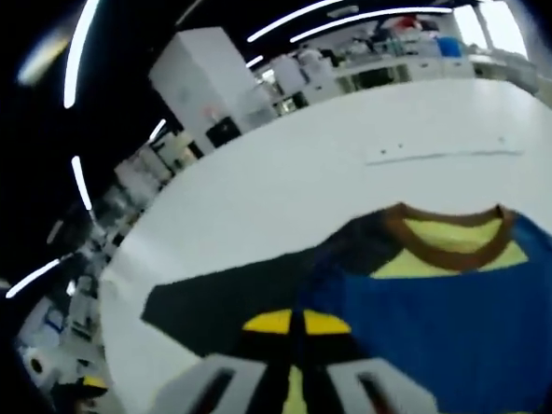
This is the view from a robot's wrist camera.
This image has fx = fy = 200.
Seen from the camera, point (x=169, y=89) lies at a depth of 231.6 centimeters.
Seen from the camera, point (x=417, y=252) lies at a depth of 13.7 centimeters.
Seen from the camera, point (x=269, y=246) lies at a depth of 25.8 centimeters.
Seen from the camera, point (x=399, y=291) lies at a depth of 11.9 centimeters.
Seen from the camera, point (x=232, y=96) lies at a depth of 237.3 centimeters.
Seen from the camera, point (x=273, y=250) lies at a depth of 24.8 centimeters.
